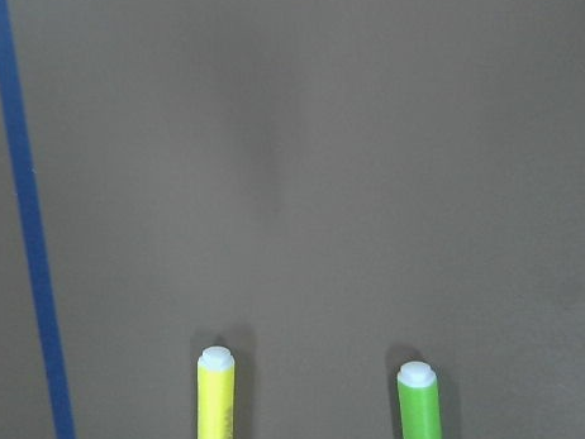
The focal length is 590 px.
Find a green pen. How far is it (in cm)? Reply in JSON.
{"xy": [418, 392], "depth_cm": 25.9}
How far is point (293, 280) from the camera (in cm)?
27.2
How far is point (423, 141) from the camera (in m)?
0.255
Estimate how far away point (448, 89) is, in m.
0.250
